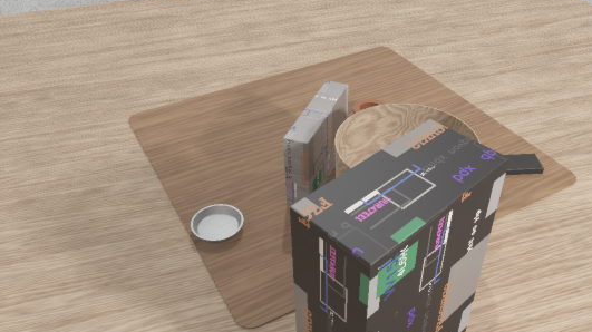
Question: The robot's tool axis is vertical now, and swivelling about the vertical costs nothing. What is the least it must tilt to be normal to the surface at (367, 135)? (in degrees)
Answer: 88

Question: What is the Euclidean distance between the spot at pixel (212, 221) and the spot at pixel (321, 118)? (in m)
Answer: 0.175

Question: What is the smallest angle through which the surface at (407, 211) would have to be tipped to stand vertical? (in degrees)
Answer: 90

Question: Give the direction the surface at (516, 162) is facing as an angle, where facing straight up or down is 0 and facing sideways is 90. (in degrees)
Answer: 0

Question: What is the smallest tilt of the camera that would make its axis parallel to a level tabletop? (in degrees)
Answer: 38

